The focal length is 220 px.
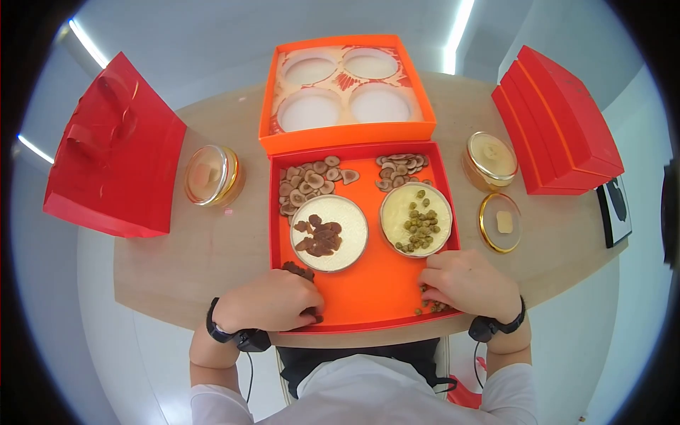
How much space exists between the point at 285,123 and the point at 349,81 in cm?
14.7

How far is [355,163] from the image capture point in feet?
1.261

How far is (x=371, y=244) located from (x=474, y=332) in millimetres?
222

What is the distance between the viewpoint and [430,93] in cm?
42.6

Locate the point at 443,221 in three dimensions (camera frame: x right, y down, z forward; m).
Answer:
(0.155, 0.013, 0.320)

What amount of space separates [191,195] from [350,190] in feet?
1.010

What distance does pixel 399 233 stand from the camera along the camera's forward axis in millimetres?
322

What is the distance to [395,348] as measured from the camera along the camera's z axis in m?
0.431

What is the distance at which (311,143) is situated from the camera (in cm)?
35.1

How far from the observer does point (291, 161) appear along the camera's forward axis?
1.217ft

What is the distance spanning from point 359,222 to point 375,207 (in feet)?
0.190

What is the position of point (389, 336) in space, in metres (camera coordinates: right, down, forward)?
(0.072, 0.199, 0.308)

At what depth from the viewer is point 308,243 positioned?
1.053ft

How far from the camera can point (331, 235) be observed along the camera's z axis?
12.56 inches

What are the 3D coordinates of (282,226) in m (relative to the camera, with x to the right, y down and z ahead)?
(-0.106, 0.023, 0.366)

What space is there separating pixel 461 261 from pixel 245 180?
15.49 inches

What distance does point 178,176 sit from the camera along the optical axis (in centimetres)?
41.1
